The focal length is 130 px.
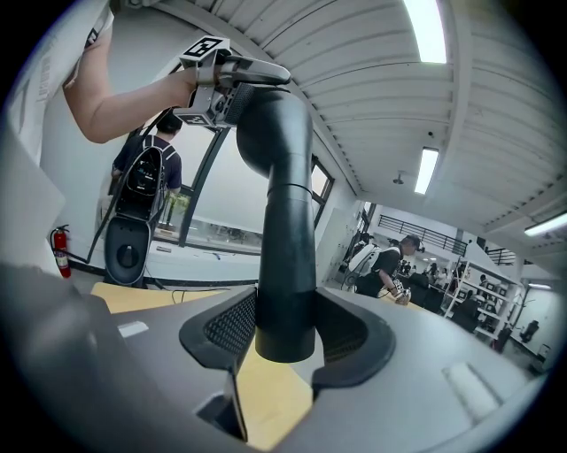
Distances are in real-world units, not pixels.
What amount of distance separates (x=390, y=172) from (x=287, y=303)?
3.257 metres

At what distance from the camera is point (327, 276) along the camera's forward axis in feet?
9.533

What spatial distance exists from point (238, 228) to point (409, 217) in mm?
8562

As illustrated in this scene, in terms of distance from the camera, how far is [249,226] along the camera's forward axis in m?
2.104

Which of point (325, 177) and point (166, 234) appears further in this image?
point (325, 177)

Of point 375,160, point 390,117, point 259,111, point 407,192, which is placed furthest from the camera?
point 407,192

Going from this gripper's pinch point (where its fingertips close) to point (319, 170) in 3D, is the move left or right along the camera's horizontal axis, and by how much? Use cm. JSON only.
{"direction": "right", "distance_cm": 76.7}

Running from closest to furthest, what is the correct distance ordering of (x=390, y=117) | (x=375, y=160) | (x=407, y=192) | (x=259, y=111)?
(x=259, y=111)
(x=390, y=117)
(x=375, y=160)
(x=407, y=192)

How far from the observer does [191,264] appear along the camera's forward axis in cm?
132.0

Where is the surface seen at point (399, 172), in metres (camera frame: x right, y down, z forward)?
(2.267, -1.002, 2.108)

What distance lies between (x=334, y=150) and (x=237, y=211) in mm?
2042

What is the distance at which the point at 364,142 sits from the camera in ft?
6.185

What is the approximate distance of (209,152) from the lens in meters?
1.327

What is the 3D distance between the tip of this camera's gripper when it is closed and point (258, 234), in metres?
2.207

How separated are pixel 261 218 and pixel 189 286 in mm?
1447

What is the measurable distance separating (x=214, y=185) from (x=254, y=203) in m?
0.663

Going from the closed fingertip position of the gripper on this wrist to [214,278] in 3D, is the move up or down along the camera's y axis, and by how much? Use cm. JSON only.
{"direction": "down", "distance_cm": 66.9}

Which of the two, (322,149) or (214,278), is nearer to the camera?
(214,278)

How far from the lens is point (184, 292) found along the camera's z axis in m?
0.441

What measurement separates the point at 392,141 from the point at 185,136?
278.2 centimetres

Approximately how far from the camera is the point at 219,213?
1.714m

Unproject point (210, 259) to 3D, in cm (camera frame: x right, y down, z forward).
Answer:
(-92.4, 45.2, 148.3)

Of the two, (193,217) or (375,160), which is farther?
(375,160)

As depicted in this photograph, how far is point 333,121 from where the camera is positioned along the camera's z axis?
1.749m

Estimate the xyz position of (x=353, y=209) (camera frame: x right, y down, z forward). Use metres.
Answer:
(2.202, -0.443, 4.035)

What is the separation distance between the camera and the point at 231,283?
1743mm

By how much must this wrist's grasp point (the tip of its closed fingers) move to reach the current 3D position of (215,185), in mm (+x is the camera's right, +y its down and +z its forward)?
(-891, -536, 1461)
